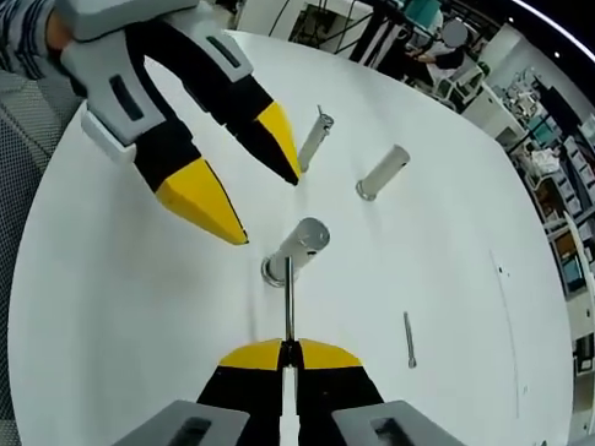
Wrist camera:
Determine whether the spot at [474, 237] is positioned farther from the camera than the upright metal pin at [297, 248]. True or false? True.
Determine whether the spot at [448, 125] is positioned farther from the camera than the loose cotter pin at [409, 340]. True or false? True.
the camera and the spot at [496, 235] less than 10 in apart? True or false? False.
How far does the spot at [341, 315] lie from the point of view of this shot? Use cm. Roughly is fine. About 19 cm.
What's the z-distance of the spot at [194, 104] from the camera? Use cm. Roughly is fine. About 25 cm.
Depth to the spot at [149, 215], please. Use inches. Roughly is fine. About 7 in.
